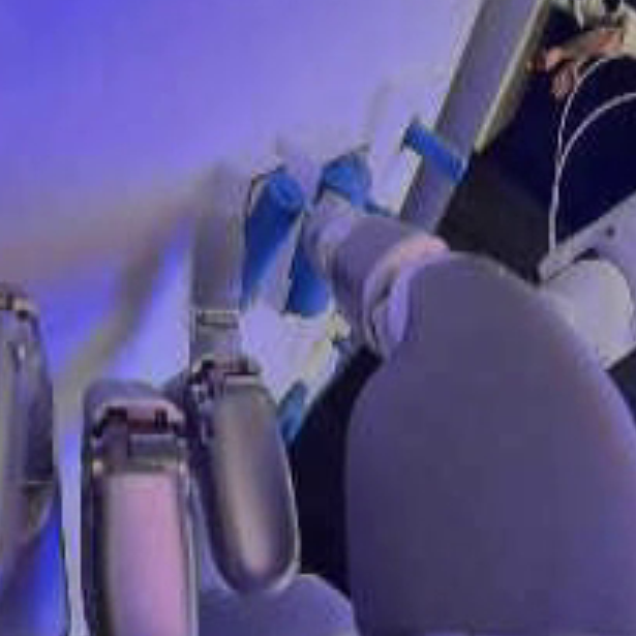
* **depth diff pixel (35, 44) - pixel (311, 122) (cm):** -10.8
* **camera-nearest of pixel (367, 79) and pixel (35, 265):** pixel (35, 265)
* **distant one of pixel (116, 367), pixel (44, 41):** pixel (116, 367)
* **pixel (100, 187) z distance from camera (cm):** 9.5
